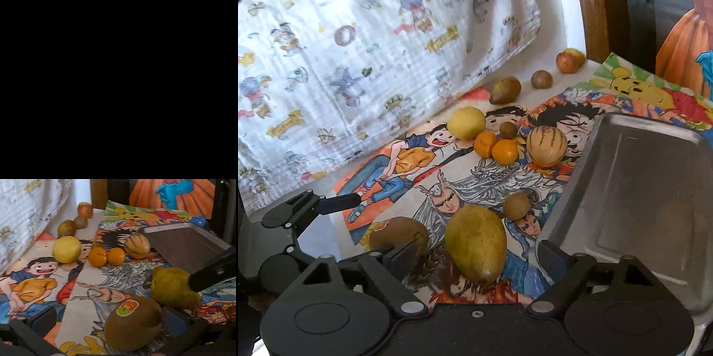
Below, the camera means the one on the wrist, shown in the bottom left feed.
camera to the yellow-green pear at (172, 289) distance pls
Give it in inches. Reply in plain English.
Roughly 7.5 inches from the viewpoint.
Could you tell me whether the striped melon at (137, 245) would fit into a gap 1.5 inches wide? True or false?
False.
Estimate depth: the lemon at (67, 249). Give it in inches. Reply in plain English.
I'd estimate 12.4 inches.
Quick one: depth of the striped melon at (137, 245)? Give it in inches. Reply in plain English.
It's about 12.6 inches away.
